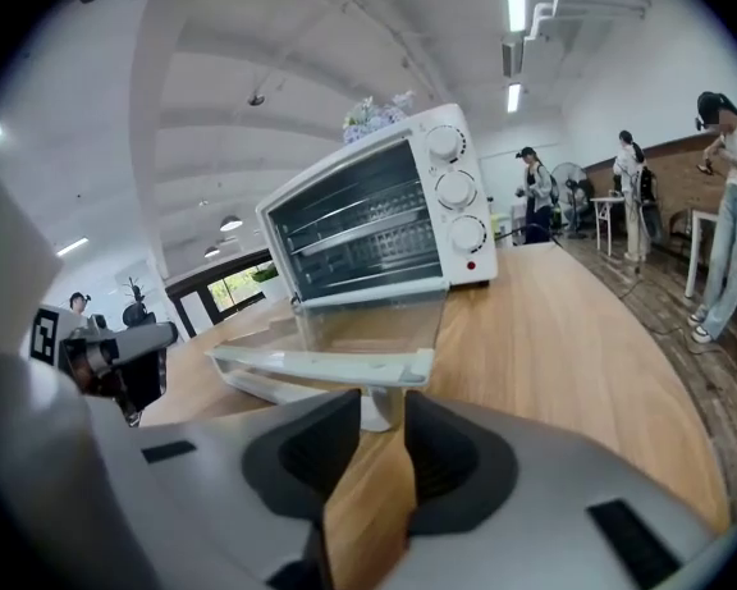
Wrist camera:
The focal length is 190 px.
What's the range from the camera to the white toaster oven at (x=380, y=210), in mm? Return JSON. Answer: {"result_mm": 306}
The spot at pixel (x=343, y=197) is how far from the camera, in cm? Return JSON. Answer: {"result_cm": 32.3}
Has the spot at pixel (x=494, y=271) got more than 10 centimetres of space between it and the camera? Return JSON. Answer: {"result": true}
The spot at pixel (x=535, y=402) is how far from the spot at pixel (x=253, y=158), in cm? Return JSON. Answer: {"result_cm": 583.5}
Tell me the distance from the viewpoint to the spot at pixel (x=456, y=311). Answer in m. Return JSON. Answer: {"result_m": 0.247}
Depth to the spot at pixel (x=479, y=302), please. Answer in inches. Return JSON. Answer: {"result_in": 9.7}
